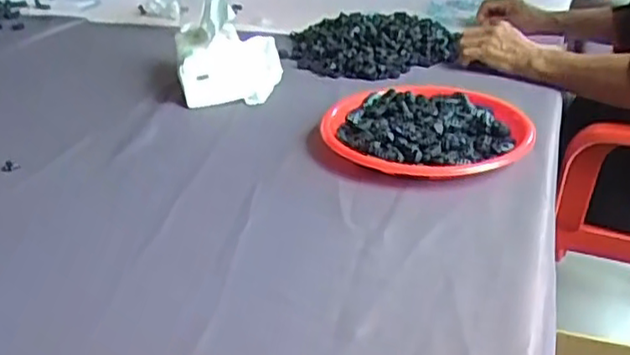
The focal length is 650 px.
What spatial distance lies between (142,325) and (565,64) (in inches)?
24.84

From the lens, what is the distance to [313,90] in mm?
904

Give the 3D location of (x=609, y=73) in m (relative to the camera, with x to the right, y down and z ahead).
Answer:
(0.361, -0.128, 0.795)

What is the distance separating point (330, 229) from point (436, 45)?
51.1cm

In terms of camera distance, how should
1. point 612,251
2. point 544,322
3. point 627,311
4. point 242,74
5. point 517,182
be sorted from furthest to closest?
point 627,311 → point 612,251 → point 242,74 → point 517,182 → point 544,322

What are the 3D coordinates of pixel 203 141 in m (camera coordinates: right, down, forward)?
(-0.124, -0.040, 0.721)

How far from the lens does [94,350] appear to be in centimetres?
45.4

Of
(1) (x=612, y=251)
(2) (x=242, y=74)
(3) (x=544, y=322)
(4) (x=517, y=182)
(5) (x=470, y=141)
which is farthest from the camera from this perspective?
(1) (x=612, y=251)

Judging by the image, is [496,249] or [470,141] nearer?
[496,249]

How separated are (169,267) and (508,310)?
267mm

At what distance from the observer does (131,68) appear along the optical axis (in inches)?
41.33

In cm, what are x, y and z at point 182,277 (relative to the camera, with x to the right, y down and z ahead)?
(-10.6, 8.0, 51.6)

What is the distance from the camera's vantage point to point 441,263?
1.755 ft

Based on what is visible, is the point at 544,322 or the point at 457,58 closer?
the point at 544,322

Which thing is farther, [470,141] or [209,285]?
[470,141]

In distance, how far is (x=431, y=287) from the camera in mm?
500

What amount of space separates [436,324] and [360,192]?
0.635 feet

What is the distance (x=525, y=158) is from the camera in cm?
66.6

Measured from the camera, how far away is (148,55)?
1074 mm

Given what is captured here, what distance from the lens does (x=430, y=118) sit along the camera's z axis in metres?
0.739

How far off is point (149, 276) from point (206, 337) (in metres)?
0.080

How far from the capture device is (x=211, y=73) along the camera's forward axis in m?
0.834

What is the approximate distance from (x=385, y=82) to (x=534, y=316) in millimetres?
495
